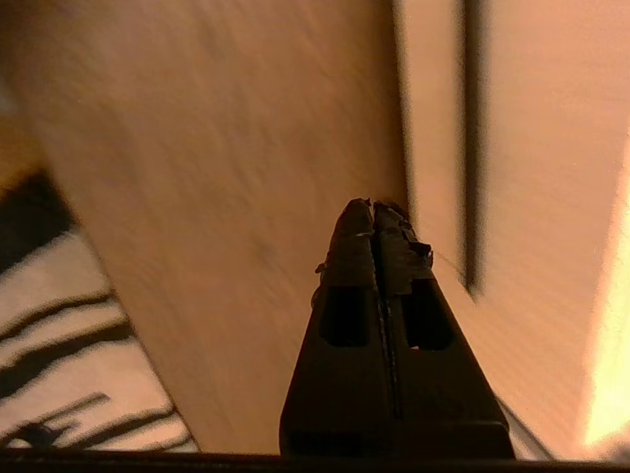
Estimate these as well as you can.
(1) Estimate the distance between the camera and the spot at pixel (x=106, y=65). I need it in centimetres.
Solution: 51.3
(2) Give the depth of the spot at pixel (x=108, y=245) relative to the camera. I need it in centimetres.
Solution: 59.2
(3) How far is the spot at pixel (x=350, y=72) from me, looking through this camera, in centimetres?
Solution: 61.5
(4) Give me the range from the camera to the spot at pixel (x=4, y=325). I need it in centimetres.
Solution: 57.8
(5) What's the depth to the spot at pixel (x=235, y=129), in centimetres?
Solution: 59.2
(6) Is the spot at pixel (x=61, y=259) in excess of 80 cm from the lens? (Y/N)
Solution: N
(7) Find the depth of the spot at pixel (x=65, y=240). I need it in centimetres.
Solution: 56.9
